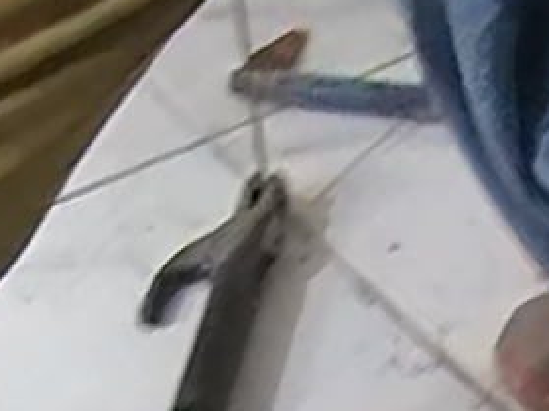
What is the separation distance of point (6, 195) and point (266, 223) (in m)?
0.36

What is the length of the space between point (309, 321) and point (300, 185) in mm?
132

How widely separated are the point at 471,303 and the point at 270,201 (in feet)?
0.46

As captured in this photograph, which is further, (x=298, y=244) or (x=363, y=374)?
(x=298, y=244)

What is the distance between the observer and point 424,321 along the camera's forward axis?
0.67 metres

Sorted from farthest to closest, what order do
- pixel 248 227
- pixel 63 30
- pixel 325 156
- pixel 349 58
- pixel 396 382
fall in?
pixel 349 58 > pixel 325 156 > pixel 248 227 > pixel 396 382 > pixel 63 30

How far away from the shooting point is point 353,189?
2.545 feet

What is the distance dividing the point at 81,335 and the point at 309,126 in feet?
0.70

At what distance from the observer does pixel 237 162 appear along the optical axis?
0.84 m

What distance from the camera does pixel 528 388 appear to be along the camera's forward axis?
585 mm

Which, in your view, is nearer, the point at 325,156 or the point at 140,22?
the point at 140,22

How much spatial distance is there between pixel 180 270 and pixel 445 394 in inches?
7.03

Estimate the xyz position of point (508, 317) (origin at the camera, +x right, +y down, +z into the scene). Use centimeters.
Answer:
(13.4, 6.4, 65.9)

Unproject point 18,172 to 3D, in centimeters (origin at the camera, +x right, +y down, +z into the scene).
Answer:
(-7.3, -1.0, 34.4)

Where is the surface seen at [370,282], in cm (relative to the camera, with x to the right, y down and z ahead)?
(5.8, 4.6, 70.4)

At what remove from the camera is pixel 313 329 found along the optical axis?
0.67 metres

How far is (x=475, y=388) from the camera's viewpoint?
62.5 centimetres

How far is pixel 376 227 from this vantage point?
73.8 centimetres

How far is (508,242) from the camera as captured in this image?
70.3 centimetres

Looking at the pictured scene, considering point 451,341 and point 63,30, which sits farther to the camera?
point 451,341

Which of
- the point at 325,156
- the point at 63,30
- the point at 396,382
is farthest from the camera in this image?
the point at 325,156

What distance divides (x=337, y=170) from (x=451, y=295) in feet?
0.51

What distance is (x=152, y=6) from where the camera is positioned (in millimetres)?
322
